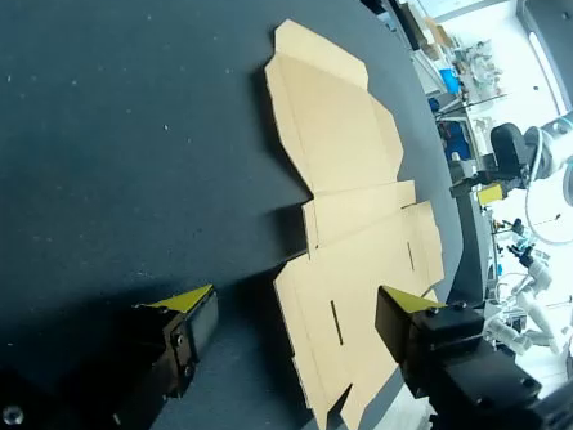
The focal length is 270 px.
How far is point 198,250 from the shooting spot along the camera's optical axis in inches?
5.66

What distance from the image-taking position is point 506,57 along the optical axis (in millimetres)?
2806

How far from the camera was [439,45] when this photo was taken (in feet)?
3.749

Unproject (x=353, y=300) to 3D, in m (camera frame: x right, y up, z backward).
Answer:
(0.061, -0.080, -0.238)

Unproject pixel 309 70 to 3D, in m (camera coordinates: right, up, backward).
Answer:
(0.023, 0.149, -0.251)

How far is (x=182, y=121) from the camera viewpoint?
0.477 feet

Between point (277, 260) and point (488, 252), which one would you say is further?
point (488, 252)

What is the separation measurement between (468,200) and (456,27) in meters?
4.089

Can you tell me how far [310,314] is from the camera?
19.6 centimetres

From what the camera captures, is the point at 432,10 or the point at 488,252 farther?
the point at 432,10

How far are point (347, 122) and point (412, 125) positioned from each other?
0.973 feet

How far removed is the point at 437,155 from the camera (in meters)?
0.618

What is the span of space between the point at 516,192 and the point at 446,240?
4.351 metres

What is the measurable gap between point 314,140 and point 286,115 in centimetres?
3.8

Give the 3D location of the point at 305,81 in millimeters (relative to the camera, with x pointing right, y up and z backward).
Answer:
(18, 129, -241)

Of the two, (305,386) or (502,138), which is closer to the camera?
(305,386)

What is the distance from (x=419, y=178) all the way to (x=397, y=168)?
11.9 centimetres

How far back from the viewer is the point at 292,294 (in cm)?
18.3

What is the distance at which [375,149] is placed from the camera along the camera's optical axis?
321 mm

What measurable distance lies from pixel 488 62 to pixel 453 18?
990 mm

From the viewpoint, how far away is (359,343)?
23.6cm

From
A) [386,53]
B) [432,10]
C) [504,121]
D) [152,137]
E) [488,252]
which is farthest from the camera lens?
[504,121]

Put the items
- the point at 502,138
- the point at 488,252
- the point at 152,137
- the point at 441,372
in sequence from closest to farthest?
the point at 441,372 → the point at 152,137 → the point at 502,138 → the point at 488,252
